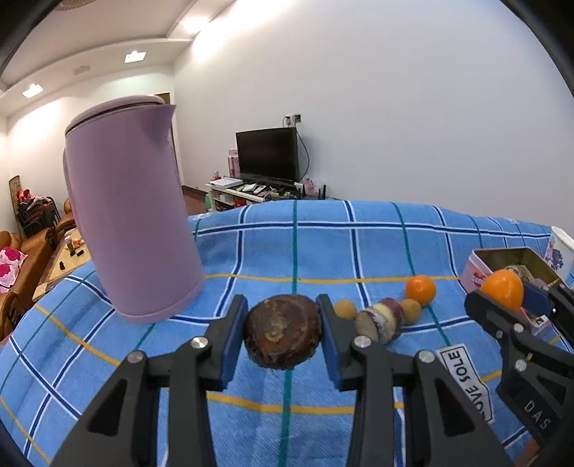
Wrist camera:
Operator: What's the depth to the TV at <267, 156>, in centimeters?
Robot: 179.9 centimeters
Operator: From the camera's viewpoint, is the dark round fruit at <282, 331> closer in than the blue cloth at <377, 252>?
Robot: yes
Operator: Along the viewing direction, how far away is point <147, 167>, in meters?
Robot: 0.162 meters
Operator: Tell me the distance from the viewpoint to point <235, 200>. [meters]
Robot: 2.065 meters
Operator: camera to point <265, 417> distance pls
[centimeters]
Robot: 12.0 centimeters
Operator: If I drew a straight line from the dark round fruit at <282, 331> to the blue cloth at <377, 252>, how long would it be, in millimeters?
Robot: 223 millimeters
